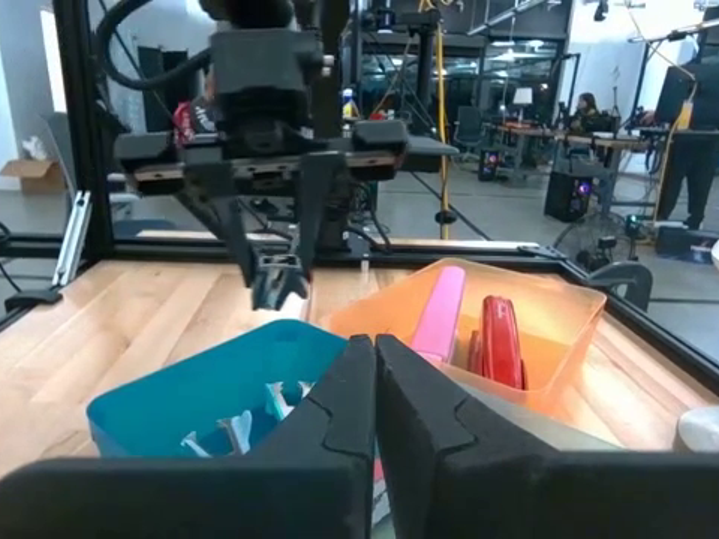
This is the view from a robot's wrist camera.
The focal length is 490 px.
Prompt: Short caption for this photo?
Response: Robot workspace with two bins

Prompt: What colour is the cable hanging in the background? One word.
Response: yellow

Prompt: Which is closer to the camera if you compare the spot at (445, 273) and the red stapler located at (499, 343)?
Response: the red stapler located at (499, 343)

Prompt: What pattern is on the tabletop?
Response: wood grain planks

